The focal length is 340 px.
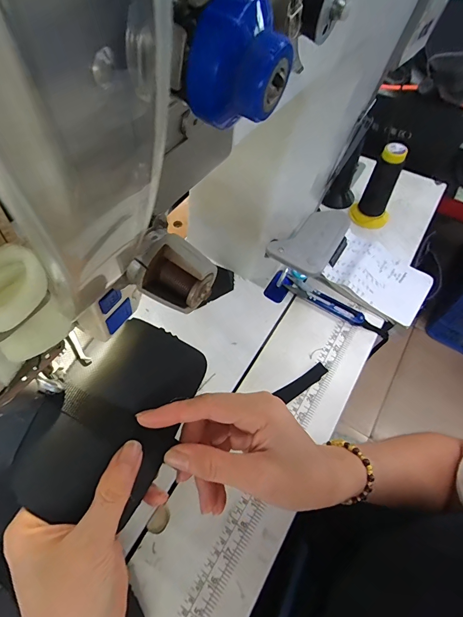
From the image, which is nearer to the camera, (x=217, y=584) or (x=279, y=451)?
(x=279, y=451)

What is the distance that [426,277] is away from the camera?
51.7 cm

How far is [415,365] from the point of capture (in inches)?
62.40

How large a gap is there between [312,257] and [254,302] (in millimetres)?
114

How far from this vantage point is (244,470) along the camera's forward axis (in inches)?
8.03

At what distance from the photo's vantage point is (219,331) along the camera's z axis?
0.45 metres

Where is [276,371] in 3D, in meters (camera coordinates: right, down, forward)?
(0.056, 0.079, 0.430)

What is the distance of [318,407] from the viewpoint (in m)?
0.41

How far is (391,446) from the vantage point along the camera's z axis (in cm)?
32.8

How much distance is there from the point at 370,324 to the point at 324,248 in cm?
13.2

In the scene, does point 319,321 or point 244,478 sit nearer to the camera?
point 244,478

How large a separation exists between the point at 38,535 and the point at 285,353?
321mm

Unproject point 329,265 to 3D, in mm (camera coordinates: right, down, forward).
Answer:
(144, -62, 503)

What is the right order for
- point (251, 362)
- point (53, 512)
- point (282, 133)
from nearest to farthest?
point (53, 512) < point (282, 133) < point (251, 362)

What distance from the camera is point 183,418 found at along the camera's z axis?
211 mm

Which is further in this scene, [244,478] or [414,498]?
[414,498]

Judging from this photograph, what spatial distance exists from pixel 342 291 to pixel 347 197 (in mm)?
224

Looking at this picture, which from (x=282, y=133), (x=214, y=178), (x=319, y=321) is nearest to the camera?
(x=282, y=133)

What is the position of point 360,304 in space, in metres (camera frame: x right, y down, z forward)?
(0.180, -0.005, 0.482)

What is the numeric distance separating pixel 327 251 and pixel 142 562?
37.7 cm

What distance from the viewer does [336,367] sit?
0.43 m

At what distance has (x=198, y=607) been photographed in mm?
306

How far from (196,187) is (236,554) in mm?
388
